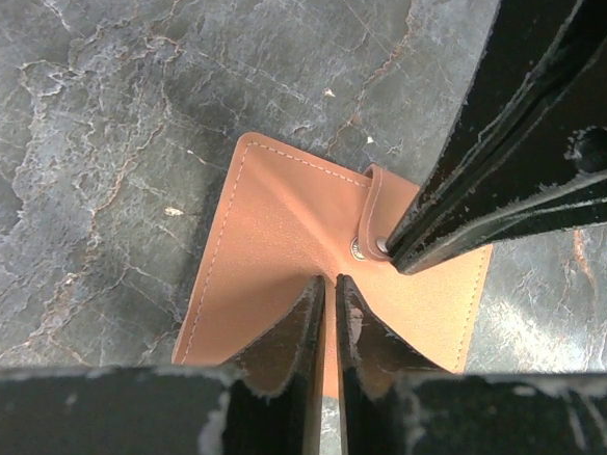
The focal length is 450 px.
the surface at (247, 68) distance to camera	159 millimetres.
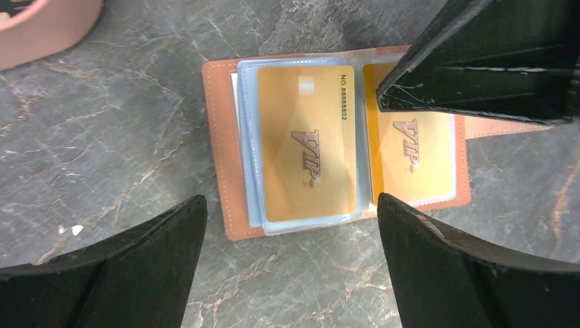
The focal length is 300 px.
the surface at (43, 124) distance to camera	155 millimetres.
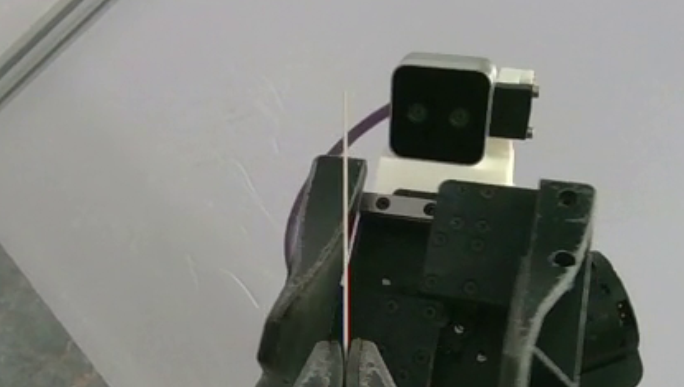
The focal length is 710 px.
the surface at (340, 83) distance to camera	764 millimetres.
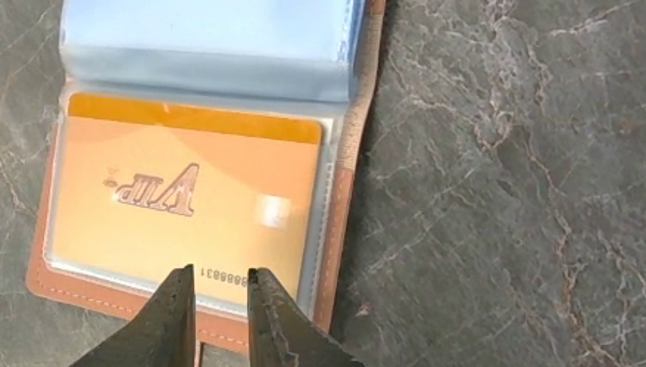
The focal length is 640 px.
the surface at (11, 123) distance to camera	216 millimetres.
